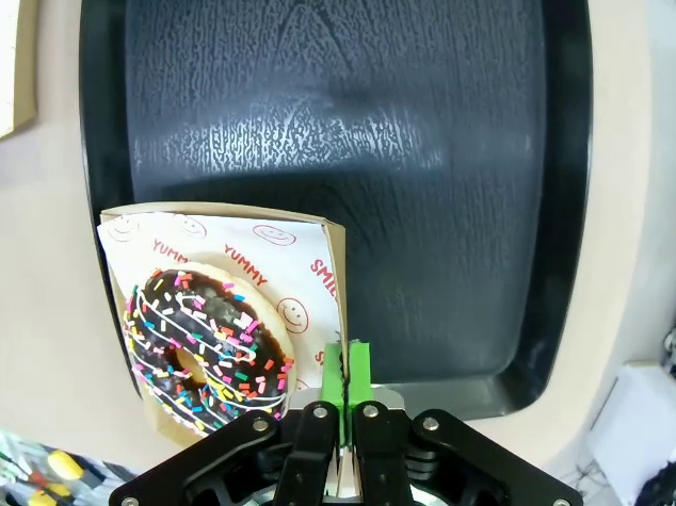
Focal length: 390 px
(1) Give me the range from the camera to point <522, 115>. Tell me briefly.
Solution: About 19.9 cm.
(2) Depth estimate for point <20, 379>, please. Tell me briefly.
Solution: About 27.6 cm.
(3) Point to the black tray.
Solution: <350, 104>
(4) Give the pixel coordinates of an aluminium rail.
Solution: I can't spot any aluminium rail.
